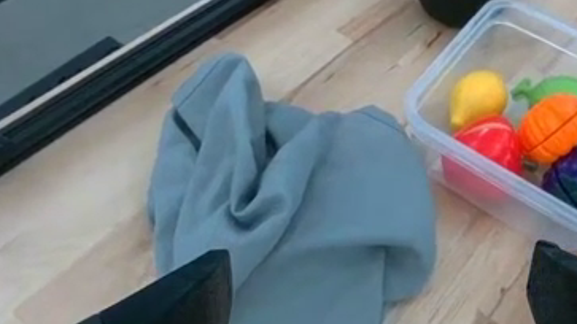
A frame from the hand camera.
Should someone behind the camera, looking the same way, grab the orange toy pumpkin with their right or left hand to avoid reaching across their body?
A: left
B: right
B
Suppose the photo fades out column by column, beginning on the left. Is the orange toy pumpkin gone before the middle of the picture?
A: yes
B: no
B
